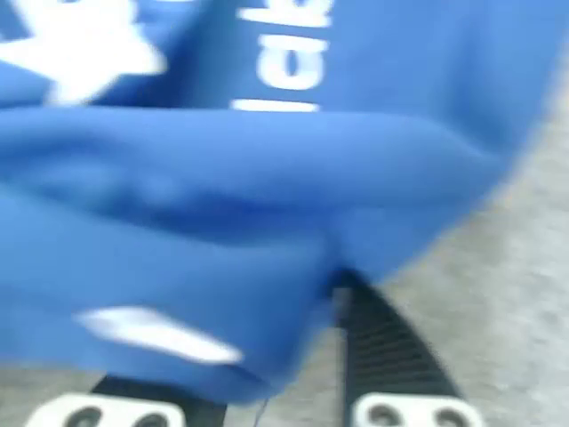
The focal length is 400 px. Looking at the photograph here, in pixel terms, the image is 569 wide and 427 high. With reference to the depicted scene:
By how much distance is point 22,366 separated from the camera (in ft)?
0.376

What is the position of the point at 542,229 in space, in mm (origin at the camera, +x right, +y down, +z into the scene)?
(77, 5, 124)

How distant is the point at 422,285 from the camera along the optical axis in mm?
124

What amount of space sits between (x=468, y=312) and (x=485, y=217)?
0.104 ft

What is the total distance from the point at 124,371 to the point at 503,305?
0.113m

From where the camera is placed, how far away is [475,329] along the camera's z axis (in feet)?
0.430

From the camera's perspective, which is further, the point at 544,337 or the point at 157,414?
the point at 544,337

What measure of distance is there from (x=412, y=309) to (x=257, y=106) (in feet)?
0.255

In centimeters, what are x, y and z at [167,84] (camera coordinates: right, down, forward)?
(-3.0, -3.1, 9.6)

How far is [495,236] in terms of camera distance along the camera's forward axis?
0.123 metres

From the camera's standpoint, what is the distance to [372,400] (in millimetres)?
76

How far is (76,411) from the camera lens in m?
0.071

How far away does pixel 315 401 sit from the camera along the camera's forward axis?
130mm

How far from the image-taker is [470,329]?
13.1 cm

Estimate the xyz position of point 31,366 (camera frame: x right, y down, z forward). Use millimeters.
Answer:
(-75, 44, 115)

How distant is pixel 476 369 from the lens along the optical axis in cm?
13.5

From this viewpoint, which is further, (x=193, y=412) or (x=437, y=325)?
(x=437, y=325)

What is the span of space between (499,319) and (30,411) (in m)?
0.148

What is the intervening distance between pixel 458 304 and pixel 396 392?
0.057 metres

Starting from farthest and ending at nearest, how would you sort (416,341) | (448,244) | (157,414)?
(448,244) > (416,341) > (157,414)

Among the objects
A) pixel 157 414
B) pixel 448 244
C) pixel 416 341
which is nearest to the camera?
pixel 157 414

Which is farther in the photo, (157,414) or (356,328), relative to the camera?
(356,328)
